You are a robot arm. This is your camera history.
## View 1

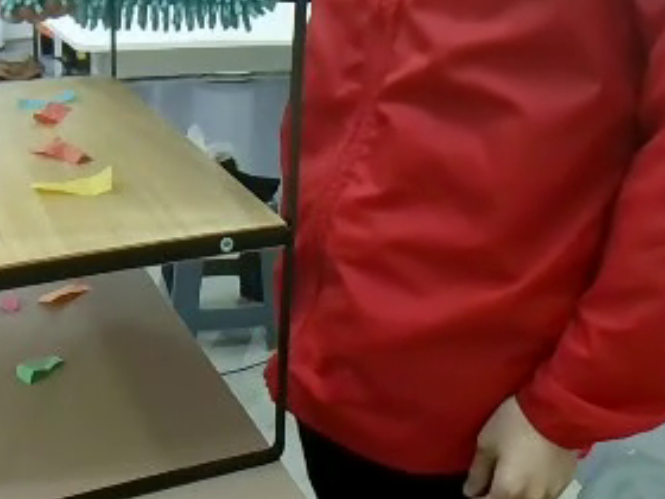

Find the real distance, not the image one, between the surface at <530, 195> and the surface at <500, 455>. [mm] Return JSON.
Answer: {"answer_mm": 185}
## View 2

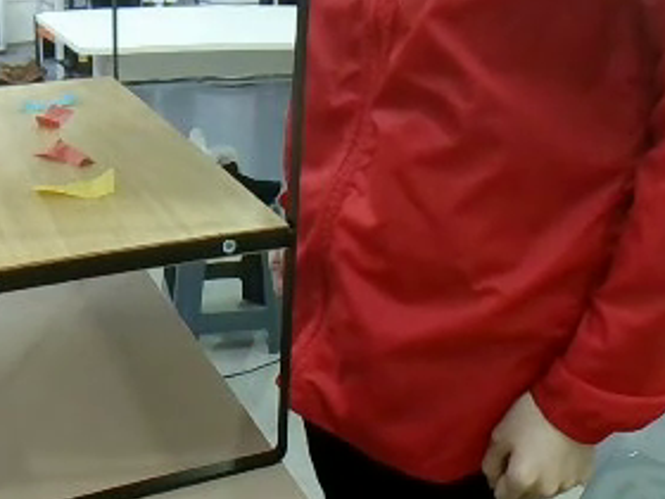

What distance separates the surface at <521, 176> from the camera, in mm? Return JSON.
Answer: {"answer_mm": 533}
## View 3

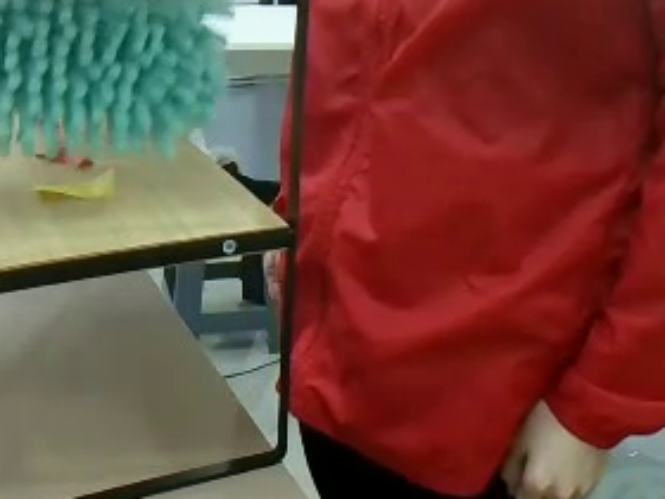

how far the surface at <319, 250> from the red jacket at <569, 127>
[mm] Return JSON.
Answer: {"answer_mm": 214}
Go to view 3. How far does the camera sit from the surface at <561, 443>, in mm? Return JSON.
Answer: {"answer_mm": 562}
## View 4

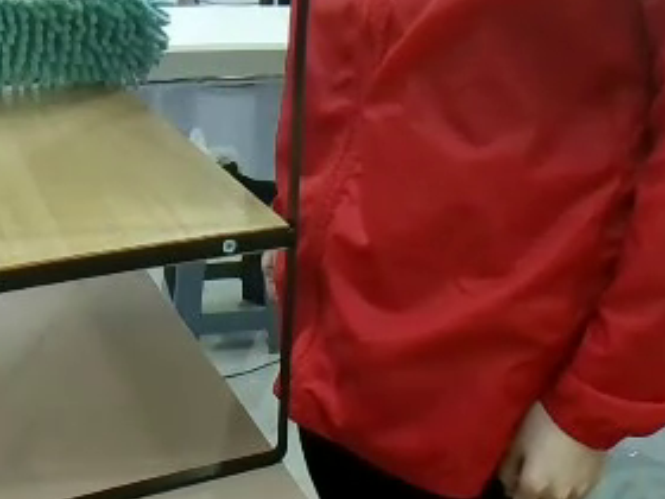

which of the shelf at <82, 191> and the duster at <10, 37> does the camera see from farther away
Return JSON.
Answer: {"answer": "duster"}
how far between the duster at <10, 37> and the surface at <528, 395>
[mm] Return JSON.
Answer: {"answer_mm": 486}
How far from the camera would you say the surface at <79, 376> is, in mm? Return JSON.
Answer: {"answer_mm": 633}
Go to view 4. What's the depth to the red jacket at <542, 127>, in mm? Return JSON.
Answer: {"answer_mm": 534}
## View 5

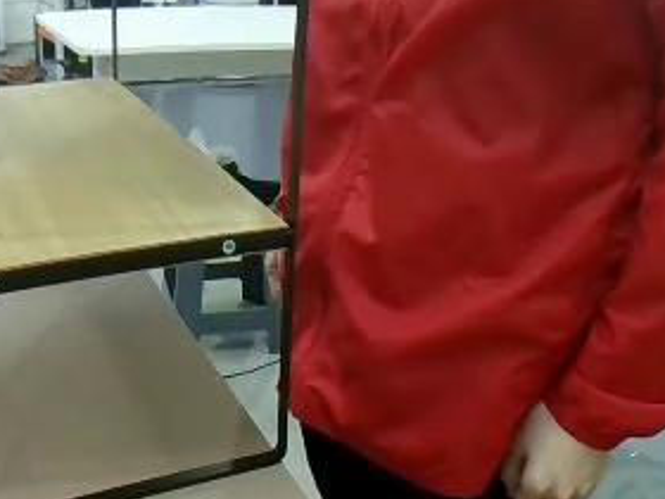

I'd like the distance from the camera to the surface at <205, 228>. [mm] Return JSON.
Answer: {"answer_mm": 462}
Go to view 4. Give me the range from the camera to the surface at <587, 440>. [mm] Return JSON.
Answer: {"answer_mm": 569}
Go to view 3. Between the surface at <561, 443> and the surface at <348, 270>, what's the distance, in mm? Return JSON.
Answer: {"answer_mm": 191}
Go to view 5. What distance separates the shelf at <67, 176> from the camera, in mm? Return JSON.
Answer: {"answer_mm": 552}
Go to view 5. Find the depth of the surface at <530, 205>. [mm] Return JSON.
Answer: {"answer_mm": 532}
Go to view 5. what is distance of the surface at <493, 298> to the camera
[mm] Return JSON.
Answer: {"answer_mm": 554}
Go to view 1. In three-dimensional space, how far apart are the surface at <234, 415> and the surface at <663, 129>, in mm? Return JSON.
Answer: {"answer_mm": 340}
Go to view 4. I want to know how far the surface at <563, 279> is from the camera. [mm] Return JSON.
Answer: {"answer_mm": 554}
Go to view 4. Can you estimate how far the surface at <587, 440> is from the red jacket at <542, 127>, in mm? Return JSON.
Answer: {"answer_mm": 216}
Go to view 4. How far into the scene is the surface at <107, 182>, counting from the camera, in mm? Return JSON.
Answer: {"answer_mm": 538}
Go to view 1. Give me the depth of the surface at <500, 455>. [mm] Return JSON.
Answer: {"answer_mm": 590}
